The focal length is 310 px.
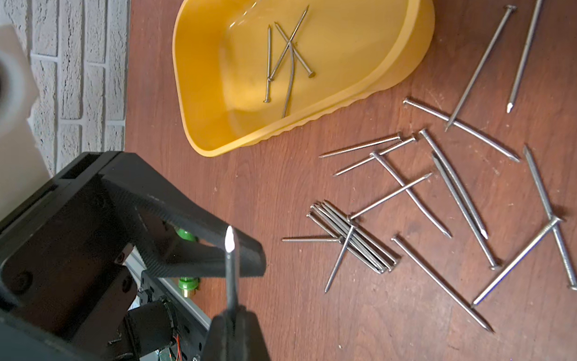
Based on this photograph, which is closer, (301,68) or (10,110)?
(10,110)

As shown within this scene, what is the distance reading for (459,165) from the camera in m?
0.226

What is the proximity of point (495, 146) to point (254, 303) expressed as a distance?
271 mm

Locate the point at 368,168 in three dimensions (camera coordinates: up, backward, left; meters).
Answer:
(0.010, -0.265, -0.061)

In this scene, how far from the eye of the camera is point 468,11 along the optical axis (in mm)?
212

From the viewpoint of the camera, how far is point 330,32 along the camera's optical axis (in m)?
0.269

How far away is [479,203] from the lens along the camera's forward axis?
223 mm

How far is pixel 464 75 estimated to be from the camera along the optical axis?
8.60 inches

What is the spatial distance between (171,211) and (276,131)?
0.445 ft

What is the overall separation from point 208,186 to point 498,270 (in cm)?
29.7

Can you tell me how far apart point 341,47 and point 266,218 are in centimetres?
17.5

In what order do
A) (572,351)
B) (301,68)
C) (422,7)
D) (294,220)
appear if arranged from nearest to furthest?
(422,7) < (572,351) < (301,68) < (294,220)

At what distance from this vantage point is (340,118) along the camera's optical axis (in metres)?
0.276

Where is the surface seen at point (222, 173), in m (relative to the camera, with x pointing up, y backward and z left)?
(0.009, -0.384, 0.084)

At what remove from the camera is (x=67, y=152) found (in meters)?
0.575

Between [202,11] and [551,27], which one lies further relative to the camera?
[202,11]

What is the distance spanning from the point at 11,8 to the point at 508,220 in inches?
28.20

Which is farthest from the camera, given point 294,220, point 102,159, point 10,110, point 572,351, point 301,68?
point 294,220

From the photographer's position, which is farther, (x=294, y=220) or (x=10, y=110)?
(x=294, y=220)

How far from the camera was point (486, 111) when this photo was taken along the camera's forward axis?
0.214 meters

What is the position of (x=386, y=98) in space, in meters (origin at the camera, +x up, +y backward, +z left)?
(0.059, -0.250, -0.072)

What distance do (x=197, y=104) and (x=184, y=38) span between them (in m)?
0.069

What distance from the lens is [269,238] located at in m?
0.343
